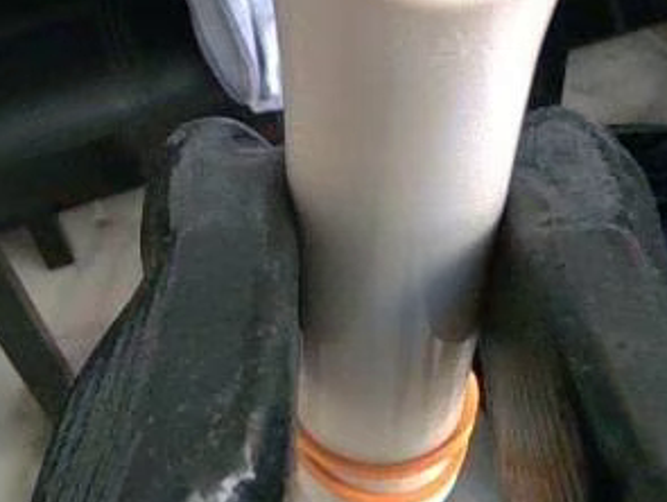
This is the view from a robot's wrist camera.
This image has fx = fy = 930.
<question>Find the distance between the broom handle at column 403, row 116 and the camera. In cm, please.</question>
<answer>6.9</answer>
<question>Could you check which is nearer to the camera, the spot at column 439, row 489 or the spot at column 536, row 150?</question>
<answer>spot at column 536, row 150</answer>
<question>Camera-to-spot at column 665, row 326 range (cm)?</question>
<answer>6.6</answer>
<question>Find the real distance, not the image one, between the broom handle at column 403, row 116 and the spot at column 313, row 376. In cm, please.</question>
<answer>4.3</answer>
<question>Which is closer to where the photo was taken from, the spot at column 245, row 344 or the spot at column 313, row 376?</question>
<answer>spot at column 245, row 344</answer>
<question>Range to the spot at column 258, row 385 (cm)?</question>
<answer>6.4</answer>
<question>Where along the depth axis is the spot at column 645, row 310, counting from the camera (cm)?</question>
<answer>6.8</answer>
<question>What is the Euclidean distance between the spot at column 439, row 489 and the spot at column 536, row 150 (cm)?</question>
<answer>5.0</answer>
